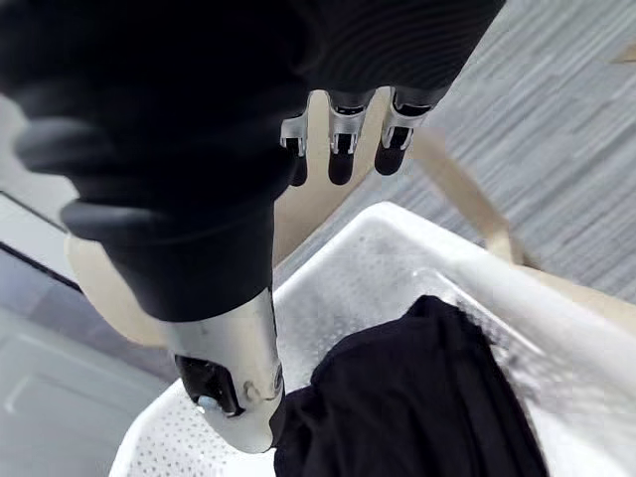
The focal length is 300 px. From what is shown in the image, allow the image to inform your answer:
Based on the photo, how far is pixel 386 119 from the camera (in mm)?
149

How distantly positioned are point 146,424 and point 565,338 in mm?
389

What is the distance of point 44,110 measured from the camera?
0.042 meters

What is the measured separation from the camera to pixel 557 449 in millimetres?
196

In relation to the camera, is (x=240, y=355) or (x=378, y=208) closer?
(x=240, y=355)

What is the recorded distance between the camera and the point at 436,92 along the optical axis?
104mm

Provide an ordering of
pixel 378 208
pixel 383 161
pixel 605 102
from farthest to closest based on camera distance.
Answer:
pixel 605 102
pixel 378 208
pixel 383 161

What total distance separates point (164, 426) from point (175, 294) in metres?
0.362

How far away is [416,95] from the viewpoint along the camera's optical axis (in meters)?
0.111

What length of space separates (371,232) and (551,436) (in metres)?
0.201

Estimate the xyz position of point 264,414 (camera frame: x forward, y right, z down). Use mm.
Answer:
(79, -12, 44)

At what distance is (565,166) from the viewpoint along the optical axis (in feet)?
2.757

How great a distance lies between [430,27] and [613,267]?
0.812m

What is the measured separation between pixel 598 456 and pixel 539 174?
94.6 cm

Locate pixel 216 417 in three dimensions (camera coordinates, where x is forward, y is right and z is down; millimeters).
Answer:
(76, -24, 43)

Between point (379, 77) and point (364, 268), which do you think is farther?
point (364, 268)

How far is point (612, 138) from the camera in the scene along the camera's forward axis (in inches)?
30.92

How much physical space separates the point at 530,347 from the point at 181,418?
354mm

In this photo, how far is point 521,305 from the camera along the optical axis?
191 millimetres

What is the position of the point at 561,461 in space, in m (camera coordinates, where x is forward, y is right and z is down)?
(0.191, 0.166, 0.140)

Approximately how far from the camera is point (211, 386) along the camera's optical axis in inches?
2.75

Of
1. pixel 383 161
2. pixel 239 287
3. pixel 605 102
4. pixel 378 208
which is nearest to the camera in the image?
pixel 239 287

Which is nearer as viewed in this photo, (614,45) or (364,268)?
(364,268)
